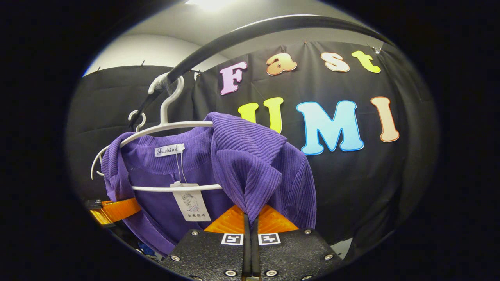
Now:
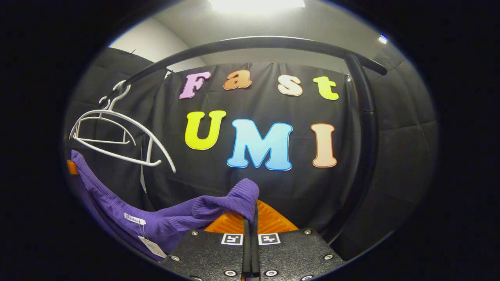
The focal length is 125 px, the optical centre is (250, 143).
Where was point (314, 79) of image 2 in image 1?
[352, 54]
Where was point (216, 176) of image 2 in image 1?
hidden
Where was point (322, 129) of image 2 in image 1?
[381, 102]
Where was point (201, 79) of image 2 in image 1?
[238, 70]
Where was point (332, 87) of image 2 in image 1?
[370, 60]
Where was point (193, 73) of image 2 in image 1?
[226, 67]
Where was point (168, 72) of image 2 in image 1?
[196, 73]
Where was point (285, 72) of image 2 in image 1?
[323, 49]
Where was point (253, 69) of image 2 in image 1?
[290, 51]
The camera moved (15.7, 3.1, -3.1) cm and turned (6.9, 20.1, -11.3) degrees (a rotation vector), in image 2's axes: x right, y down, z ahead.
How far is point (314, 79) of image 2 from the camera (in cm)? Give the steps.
In image 1: (352, 54)
Lens distortion: too large to triangulate
Depth by eye ≈ 76.8 cm
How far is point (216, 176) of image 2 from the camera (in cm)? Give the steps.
In image 1: hidden, so can't triangulate
Depth by eye ≈ 68.5 cm
